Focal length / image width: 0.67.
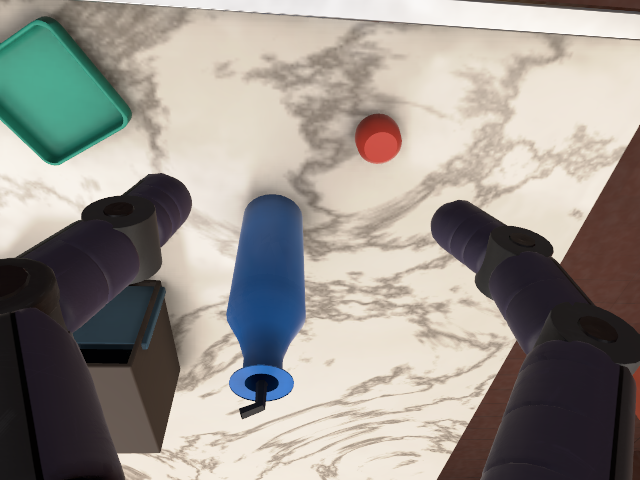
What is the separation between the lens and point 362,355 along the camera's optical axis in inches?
23.35

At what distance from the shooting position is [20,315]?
2.93 inches

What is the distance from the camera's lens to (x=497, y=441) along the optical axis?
0.071 m

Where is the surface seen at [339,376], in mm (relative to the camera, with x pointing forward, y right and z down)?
(623, 28, 197)

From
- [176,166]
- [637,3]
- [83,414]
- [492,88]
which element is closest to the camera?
[83,414]

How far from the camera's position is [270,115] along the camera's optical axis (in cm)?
37.0

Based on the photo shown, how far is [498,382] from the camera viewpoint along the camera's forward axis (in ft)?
7.538

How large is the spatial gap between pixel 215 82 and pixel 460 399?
0.584m

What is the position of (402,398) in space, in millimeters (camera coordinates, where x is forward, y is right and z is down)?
(668, 127, 245)

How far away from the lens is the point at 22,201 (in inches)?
16.30

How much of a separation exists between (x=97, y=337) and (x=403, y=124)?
35.6 centimetres

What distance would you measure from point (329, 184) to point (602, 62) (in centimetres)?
24.8

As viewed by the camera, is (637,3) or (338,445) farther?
(637,3)

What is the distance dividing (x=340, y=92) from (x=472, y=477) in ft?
11.220

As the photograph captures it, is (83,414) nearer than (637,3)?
Yes

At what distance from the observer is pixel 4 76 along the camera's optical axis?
33.8 centimetres

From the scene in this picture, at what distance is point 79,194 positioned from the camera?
0.412m

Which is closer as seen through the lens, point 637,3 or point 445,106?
point 445,106

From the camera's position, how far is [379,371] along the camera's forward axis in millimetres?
619

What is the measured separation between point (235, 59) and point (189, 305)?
0.295 meters

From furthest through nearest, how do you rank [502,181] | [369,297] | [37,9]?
[369,297], [502,181], [37,9]

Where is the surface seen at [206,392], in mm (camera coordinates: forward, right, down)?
(634, -166, 224)
